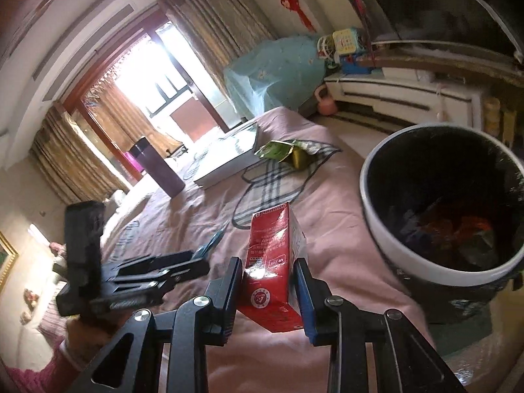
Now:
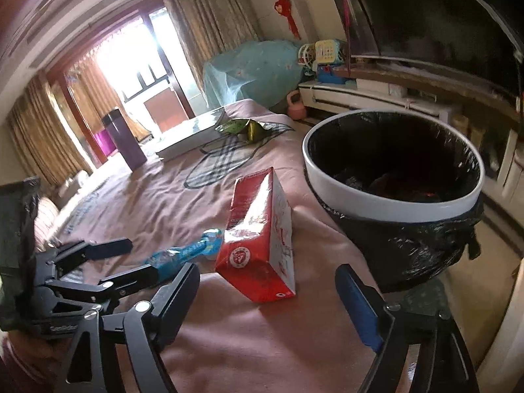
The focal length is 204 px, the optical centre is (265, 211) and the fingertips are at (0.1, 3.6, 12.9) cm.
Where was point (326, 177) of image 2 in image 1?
[392, 239]
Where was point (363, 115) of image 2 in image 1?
[415, 132]
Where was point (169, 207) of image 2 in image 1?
[221, 252]
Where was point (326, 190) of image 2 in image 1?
[393, 253]
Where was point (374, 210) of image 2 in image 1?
[440, 278]
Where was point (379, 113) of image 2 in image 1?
[429, 128]
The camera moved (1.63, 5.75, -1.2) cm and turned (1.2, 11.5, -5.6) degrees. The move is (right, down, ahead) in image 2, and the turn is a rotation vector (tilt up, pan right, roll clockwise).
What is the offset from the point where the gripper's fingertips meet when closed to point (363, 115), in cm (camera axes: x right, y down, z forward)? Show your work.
In image 1: (415, 132)
Lens distortion: too large to triangulate
Estimated depth ≈ 23.8 cm
Right of the camera ≈ 13.7 cm
Down from the camera ≈ -13.4 cm
From the fingertips = (right, down, depth) - fingertips = (13.7, -13.4, 23.8) - (0.1, 3.6, 12.9) = (13.6, -17.0, 10.9) cm
Between the fingers? no
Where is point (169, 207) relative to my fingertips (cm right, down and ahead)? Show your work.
In image 1: (221, 252)
Lens distortion: small
Without the rotation = (221, 252) rotated by (-1.2, -11.5, 5.6) degrees = (171, 253)
Disparity in y = 253 - 207 = 46 px
Pixels from centre = 253 - 211 = 42 px
Depth = (focal length · move down - pixels from centre · move ahead) / disparity = (204 · 5.75 - 42 · (-1.2)) / 46 = (1173 - (-50.4)) / 46 = 1223.4 / 46 = 26.6 cm
Right of the camera ≈ -13.7 cm
Down from the camera ≈ -0.5 cm
From the fingertips = (right, down, depth) - fingertips = (-13.7, -0.5, 26.6) - (0.1, 3.6, 12.9) = (-13.8, -4.1, 13.7) cm
Between the fingers? no
